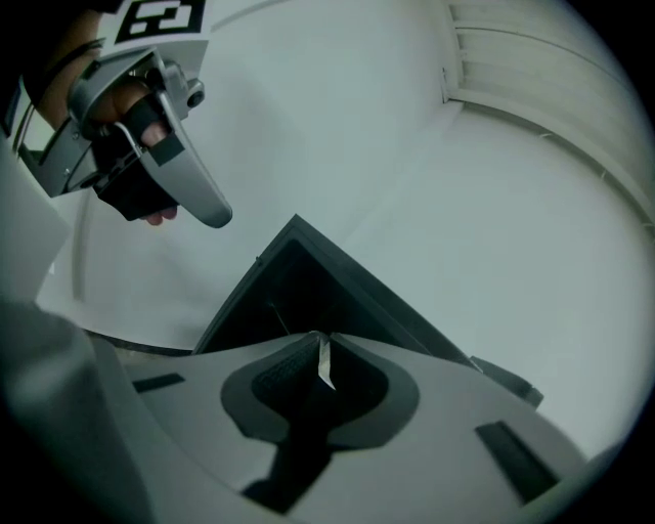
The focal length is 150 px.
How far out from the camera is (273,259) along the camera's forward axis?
0.25m

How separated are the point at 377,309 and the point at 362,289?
2.5cm

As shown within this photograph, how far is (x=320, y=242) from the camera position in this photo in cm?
20.4

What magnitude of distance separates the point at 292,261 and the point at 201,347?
0.28 metres

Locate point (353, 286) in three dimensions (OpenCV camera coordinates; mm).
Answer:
(28, 28, 160)

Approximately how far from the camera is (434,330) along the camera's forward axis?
111mm

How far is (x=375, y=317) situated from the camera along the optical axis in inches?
5.49

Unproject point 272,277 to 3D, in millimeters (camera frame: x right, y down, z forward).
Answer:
(-99, 34, 272)

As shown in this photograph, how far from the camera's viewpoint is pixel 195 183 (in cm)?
8.1

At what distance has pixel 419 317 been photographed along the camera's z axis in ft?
0.40

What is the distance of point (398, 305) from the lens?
13.3cm

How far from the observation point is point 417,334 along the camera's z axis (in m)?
0.12

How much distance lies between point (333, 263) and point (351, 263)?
0.075 ft

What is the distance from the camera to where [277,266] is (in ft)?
0.88

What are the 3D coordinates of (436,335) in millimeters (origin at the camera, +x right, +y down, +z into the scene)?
(94, 65, 108)
